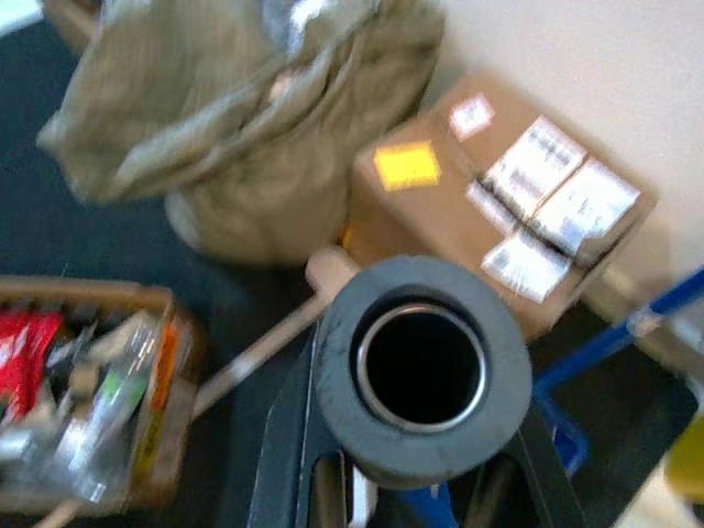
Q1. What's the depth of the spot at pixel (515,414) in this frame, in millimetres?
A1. Around 61 millimetres.

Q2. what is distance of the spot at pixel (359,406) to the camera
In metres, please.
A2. It's 0.061 metres away.

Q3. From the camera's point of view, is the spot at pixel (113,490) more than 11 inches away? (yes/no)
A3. yes

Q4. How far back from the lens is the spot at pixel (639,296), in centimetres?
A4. Somewhere near 84.1 centimetres.

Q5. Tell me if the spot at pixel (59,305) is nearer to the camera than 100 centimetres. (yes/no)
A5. yes

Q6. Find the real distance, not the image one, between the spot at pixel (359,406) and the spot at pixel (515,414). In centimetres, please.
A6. Estimated: 2.1 centimetres.

